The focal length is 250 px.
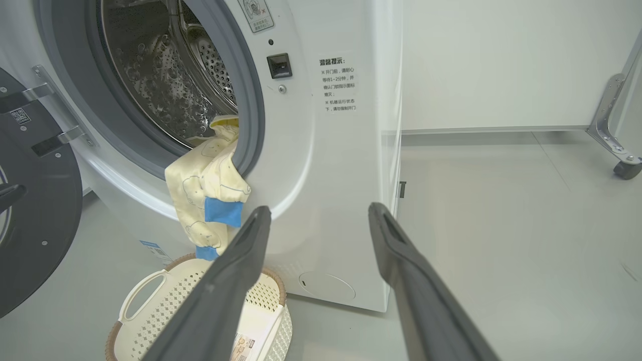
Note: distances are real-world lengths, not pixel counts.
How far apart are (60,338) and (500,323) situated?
39.95 inches

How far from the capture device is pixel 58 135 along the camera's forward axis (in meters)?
0.382

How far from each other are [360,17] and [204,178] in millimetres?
303

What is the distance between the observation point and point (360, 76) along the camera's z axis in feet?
0.697

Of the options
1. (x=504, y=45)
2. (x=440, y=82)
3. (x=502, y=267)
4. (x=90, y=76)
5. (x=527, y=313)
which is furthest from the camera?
(x=440, y=82)

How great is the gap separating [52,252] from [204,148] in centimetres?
31.1

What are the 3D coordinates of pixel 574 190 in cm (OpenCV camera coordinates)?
(70.8, -2.3, 66.9)

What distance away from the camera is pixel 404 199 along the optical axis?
766 mm

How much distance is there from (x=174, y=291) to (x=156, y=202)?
0.655ft

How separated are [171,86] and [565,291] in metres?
0.923

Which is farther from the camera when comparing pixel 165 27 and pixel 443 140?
pixel 443 140

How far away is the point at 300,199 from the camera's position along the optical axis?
331 mm

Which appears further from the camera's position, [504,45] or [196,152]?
[504,45]

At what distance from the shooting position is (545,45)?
63.8cm

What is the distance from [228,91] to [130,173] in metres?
0.293

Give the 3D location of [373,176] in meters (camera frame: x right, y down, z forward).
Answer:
(0.058, -0.026, 0.275)

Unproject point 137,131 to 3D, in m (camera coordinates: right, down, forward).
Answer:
(-0.327, -0.121, 0.435)

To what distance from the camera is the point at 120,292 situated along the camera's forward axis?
669mm

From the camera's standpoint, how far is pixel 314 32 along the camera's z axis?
0.658 ft

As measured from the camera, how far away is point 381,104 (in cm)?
23.4

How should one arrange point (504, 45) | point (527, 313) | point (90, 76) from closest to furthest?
point (90, 76)
point (527, 313)
point (504, 45)

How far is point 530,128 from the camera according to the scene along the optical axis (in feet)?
2.623

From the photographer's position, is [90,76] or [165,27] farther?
[165,27]
